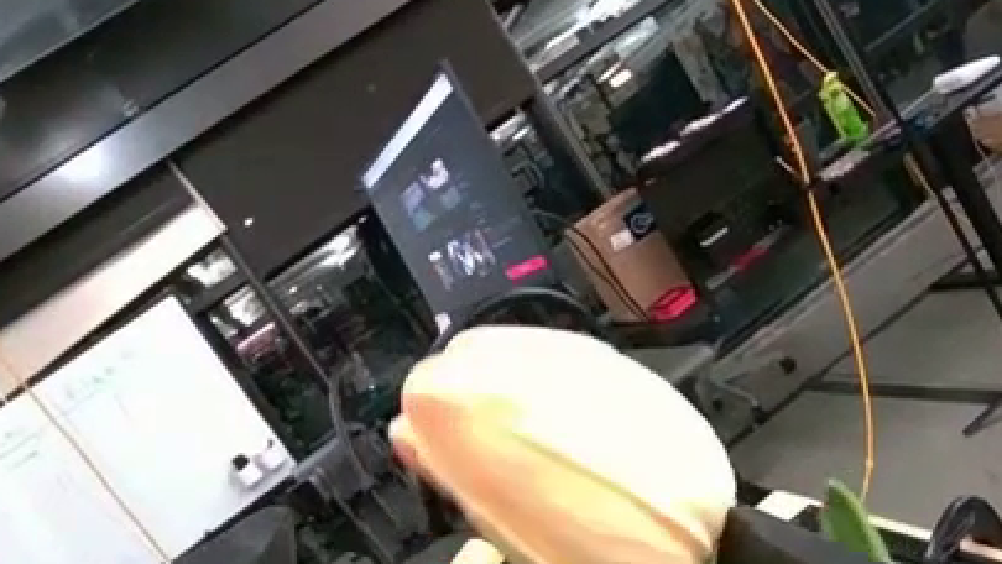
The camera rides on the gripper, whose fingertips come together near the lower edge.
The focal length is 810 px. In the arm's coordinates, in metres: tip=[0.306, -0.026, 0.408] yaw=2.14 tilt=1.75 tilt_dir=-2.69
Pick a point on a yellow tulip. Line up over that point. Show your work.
Yellow tulip: pixel (567, 448)
Going straight down, the gripper lands at: (527, 538)
Error right in the image ≈ 0.011 m
Error up in the image ≈ -0.003 m
Image right, in the arm's axes = (cos(yaw), sin(yaw)) = (cos(2.14), sin(2.14)) = (-0.539, 0.842)
Image up, in the arm's axes = (-sin(yaw), cos(yaw)) = (-0.842, -0.539)
Move = error right · image right + error up · image up = 0.011 · (-0.539, 0.842) + (-0.003) · (-0.842, -0.539) = (-0.003, 0.011) m
New position = tip + move = (0.306, -0.026) + (-0.003, 0.011) = (0.303, -0.015) m
Distance to move = √((-0.003)² + 0.011²) = 0.011 m
Lined up already (within 0.02 m)? 0.011 < 0.02, so yes
